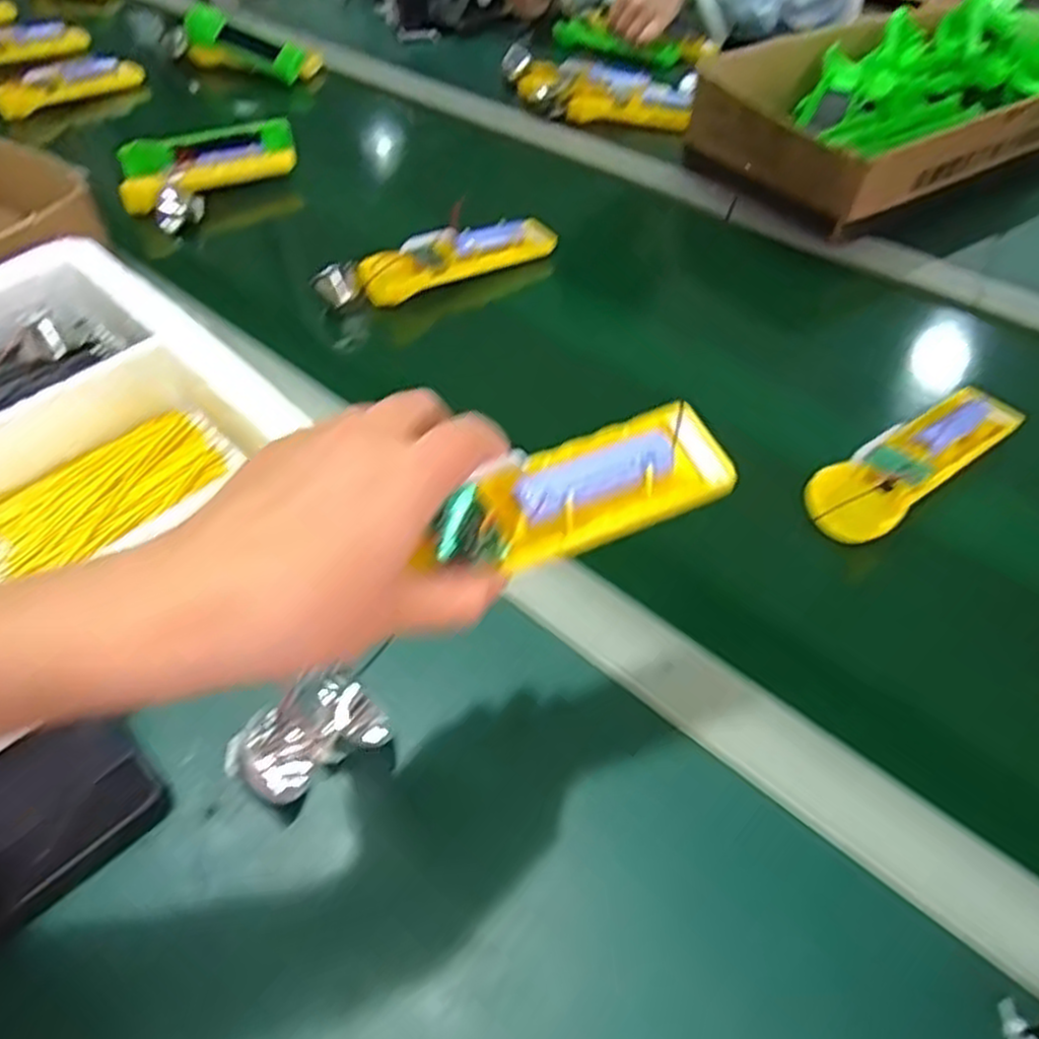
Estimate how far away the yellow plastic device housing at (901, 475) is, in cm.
49.7
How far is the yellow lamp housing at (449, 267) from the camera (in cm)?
67.5
